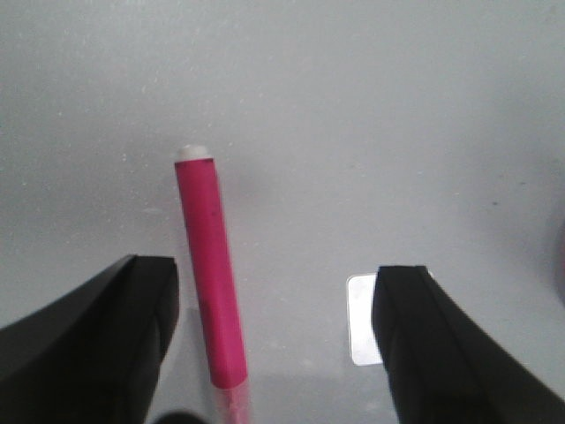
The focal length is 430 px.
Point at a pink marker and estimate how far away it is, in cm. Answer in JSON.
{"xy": [199, 187], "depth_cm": 16.3}
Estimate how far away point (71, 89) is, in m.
0.171
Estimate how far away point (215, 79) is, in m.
0.179
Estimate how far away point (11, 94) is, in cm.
16.8
